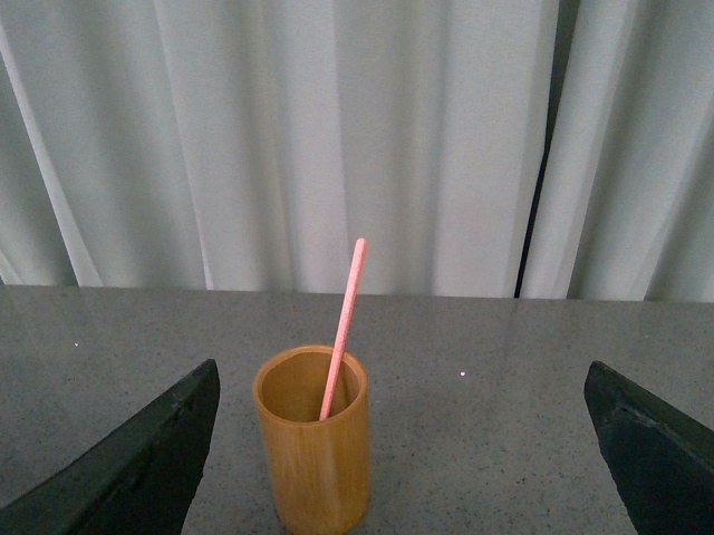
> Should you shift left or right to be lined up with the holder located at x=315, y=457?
left
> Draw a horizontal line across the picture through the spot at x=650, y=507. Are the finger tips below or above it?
above
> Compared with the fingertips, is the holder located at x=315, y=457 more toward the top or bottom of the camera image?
bottom
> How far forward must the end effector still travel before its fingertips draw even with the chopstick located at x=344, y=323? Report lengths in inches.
approx. 7.6 inches
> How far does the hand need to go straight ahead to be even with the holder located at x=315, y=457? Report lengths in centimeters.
approx. 11.7 centimeters
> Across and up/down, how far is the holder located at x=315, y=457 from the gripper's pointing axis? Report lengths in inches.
left by 1.4 inches / down by 7.2 inches
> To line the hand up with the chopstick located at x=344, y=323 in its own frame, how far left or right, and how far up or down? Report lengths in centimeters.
left by 1.9 centimeters / down by 12.9 centimeters
